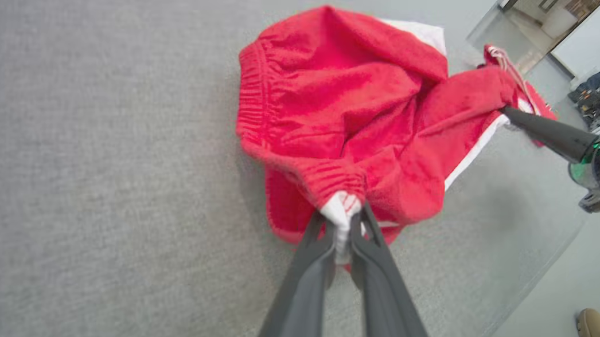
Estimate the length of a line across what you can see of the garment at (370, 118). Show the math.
Actual size ≈ 16.8 cm
Edge pixels: (290, 17), (441, 207)
Apparent size = √((441 − 290)² + (207 − 17)²) = 243 px
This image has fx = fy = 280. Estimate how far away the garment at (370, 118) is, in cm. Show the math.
Depth = focal length × actual size ÷ apparent size = 280 × 16.8 ÷ 243 = 19.4 cm
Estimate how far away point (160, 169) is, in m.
0.15
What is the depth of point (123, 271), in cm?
12.6
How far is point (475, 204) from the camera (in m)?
0.29
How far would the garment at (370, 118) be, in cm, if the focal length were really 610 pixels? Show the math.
Depth = focal length × actual size ÷ apparent size = 610 × 16.8 ÷ 243 = 42.2 cm
